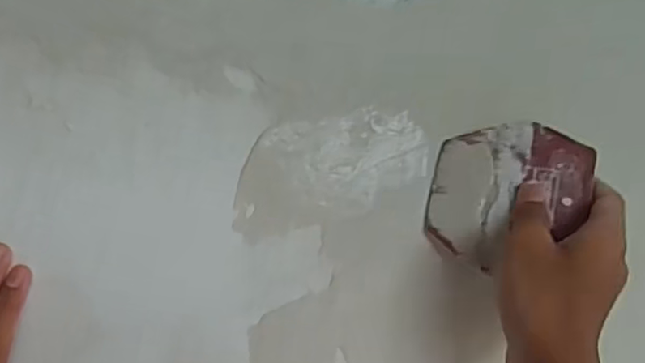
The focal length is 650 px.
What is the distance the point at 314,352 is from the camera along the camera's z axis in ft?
1.311

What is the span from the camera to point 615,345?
46.7cm

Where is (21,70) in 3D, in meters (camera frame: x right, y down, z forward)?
(-0.167, -0.062, 0.359)

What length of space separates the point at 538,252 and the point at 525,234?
1.4 centimetres

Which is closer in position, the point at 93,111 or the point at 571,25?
the point at 93,111

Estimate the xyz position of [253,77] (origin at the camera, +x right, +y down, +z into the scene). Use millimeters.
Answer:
(-42, -64, 395)

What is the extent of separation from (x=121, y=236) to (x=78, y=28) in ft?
0.398

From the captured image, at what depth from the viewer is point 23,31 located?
14.17 inches

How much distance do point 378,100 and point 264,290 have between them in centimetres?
14.0

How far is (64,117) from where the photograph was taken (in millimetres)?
367

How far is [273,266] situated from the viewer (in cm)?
39.5

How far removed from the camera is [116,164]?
37.5 cm

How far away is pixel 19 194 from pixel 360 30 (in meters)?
0.226

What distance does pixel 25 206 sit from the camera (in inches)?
14.13

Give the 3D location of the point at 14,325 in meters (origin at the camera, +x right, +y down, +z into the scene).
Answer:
(-0.166, 0.078, 0.349)

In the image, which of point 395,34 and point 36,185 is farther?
point 395,34

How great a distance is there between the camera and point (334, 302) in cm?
40.4

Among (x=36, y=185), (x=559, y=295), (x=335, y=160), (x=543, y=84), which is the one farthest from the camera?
(x=543, y=84)

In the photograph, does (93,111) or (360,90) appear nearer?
(93,111)

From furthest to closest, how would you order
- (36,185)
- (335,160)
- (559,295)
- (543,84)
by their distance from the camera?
(543,84), (335,160), (36,185), (559,295)

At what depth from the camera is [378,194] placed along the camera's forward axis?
415 millimetres

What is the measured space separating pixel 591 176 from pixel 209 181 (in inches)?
9.12

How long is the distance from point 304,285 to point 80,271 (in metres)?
0.131
